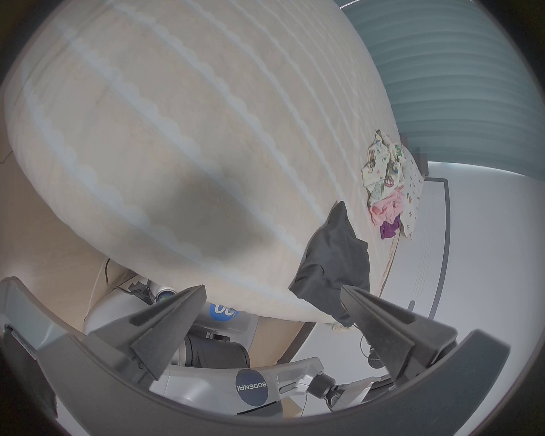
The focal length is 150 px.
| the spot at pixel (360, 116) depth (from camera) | 334 millimeters. |
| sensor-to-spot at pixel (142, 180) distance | 97 millimeters. |
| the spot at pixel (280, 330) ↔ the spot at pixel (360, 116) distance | 1306 millimeters. |
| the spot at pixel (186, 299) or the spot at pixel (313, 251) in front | The spot at pixel (186, 299). |
